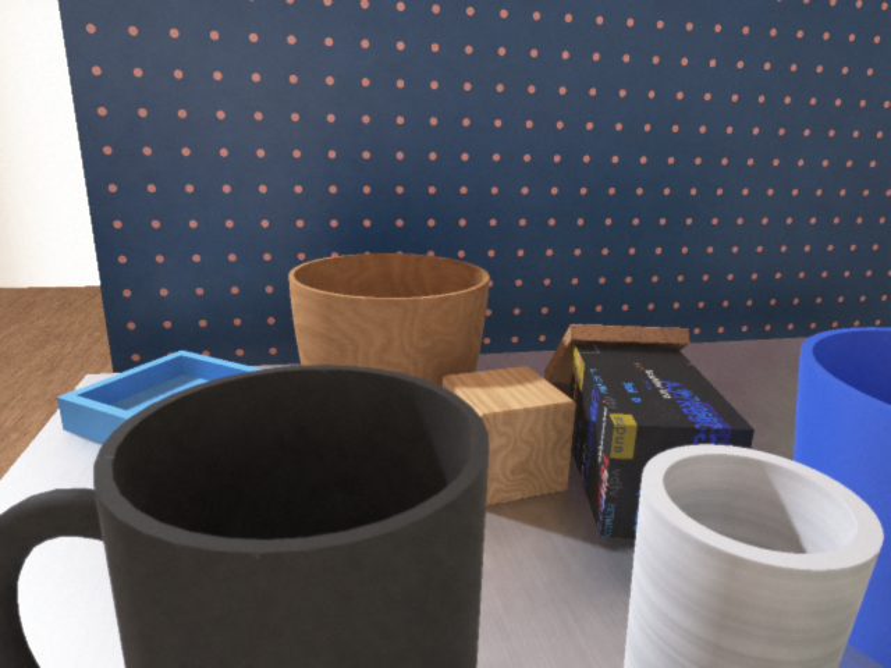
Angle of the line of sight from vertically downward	71°
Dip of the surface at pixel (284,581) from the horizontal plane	90°
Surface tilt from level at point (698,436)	90°
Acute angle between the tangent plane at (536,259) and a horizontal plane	90°
